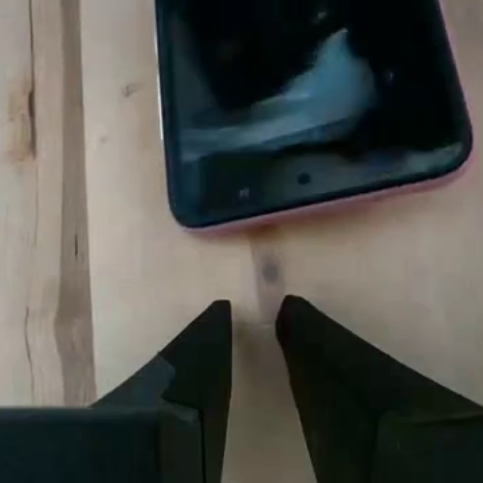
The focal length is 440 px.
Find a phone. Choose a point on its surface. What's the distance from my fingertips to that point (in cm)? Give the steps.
Where the fingertips would meet: at (262, 322), depth ≈ 11.0 cm
Phone: at (315, 116), depth ≈ 10.6 cm
Ahead = object depth - fingertip depth = 10.6 - 11.0 = -0.4 cm
Right of the fingertips ≈ 1.3 cm
Down from the fingertips ≈ -5.1 cm
Total distance = √(ahead² + right² + down²) = √((-0.4)² + 1.3² + (-5.1)²) = 5.3 cm
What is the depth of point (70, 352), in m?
0.118
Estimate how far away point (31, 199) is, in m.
0.131
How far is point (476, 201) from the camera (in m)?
0.107
